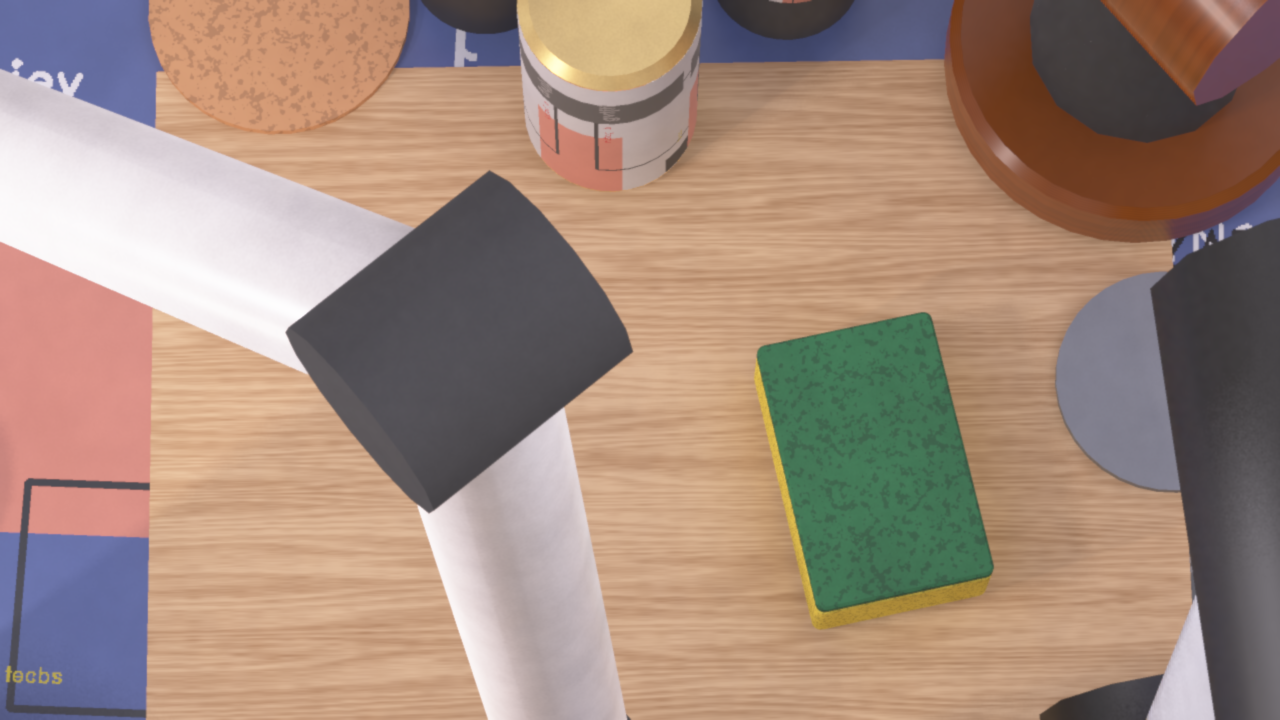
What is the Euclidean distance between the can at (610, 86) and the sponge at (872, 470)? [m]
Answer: ~0.17 m
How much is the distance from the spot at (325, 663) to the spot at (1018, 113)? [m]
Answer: ~0.33 m
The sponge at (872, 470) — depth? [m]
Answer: ~1.48 m
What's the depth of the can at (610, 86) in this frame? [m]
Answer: ~1.44 m
